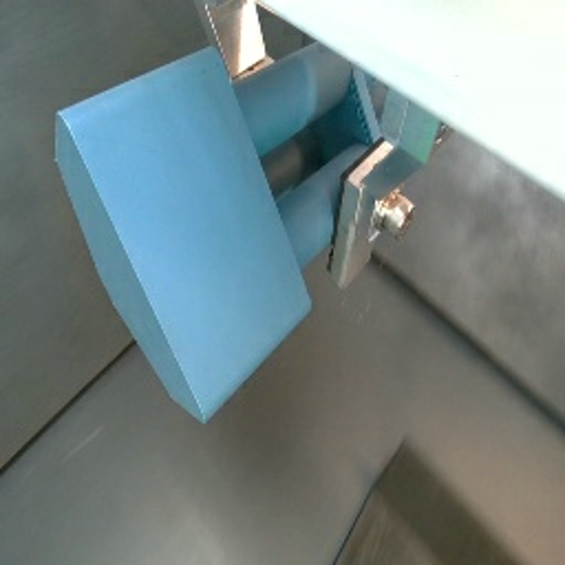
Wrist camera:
<question>What depth does the camera see the surface at 433,517 at? [cm]</question>
<answer>24.0cm.</answer>
<question>Tell me: the surface at 307,539 or the surface at 325,365, which is nearer the camera?</question>
<answer>The surface at 307,539.</answer>
<question>What's the camera depth reading for the surface at 160,274? [cm]</question>
<answer>9.1cm.</answer>
<question>Not the pixel distance, the real one: how far is the surface at 173,404 from the surface at 254,521? [cm]</question>
<answer>9.5cm.</answer>
